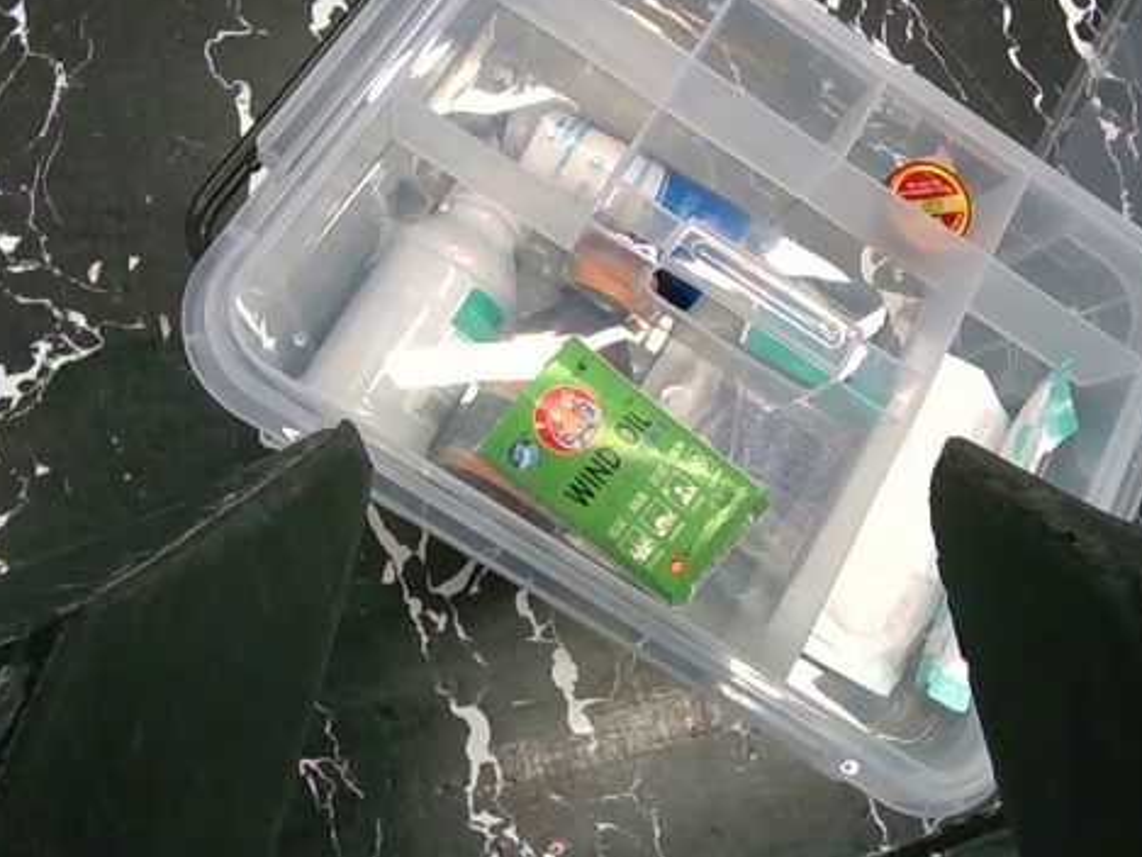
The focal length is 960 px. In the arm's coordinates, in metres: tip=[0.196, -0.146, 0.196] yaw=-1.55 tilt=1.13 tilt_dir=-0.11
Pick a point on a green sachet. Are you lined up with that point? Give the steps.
Green sachet: at (624, 466)
Spot straight below the gripper: (576, 490)
Gap right in the picture ≈ 0.010 m
Gap up in the picture ≈ 0.006 m
Picture right, in the arm's axes = (cos(yaw), sin(yaw)) = (cos(-1.55), sin(-1.55)) = (0.021, -1.000)
Picture up, in the arm's axes = (-sin(yaw), cos(yaw)) = (1.000, 0.021)
Move = gap right × picture right + gap up × picture up = 0.010 × (0.021, -1.000) + 0.006 × (1.000, 0.021) = (0.006, -0.010) m
New position = tip + move = (0.196, -0.146) + (0.006, -0.010) = (0.202, -0.156) m
Length of the move = √(0.006² + (-0.010)²) = 0.012 m
Lined up (within 0.02 m)? 0.012 < 0.02, so yes
